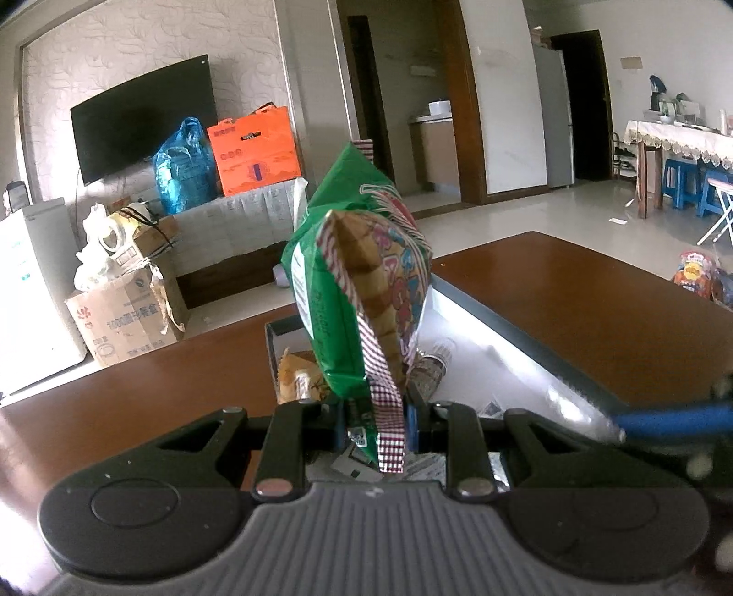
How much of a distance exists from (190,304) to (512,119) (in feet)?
9.049

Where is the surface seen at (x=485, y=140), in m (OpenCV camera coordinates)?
(0.882, -1.305, 2.377)

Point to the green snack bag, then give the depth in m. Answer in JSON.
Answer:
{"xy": [353, 275], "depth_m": 0.090}

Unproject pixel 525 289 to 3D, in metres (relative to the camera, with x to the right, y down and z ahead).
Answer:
(0.174, -0.018, 0.365)

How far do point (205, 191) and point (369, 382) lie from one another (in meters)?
1.751

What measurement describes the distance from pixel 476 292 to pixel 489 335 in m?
0.117

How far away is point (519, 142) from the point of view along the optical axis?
2.507m

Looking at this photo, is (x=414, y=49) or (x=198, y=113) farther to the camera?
(x=414, y=49)

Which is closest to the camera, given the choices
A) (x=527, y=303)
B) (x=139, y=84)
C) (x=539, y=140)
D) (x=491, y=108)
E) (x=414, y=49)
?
(x=527, y=303)

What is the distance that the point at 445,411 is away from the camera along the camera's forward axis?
107 millimetres

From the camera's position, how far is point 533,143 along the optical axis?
2569 mm

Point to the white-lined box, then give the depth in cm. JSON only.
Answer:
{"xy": [504, 330], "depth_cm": 25.0}

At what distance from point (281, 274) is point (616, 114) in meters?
4.119

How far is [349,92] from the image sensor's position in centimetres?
184.9

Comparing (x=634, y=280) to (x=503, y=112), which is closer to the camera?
(x=634, y=280)

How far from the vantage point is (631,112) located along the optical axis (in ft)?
8.462

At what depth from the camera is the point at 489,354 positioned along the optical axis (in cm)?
26.8

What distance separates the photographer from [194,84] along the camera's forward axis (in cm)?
143.2

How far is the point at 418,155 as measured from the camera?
3357 millimetres
